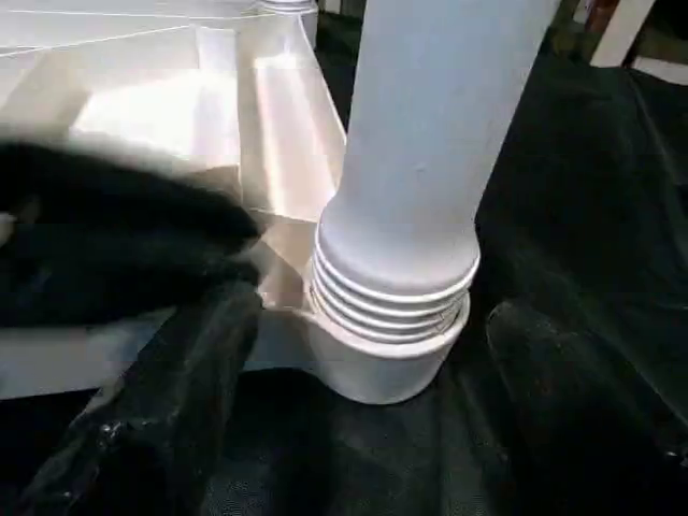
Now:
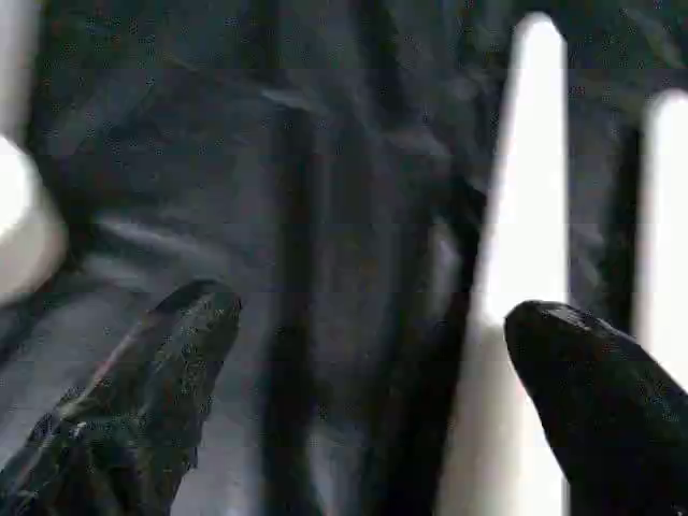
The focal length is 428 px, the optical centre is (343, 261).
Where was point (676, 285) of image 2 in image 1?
out of view
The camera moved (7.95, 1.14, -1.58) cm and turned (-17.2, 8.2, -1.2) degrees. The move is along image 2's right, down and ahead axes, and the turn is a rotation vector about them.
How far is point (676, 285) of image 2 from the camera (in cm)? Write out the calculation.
Match in image 1: out of view, so can't triangulate
Estimated depth ≈ 17.7 cm
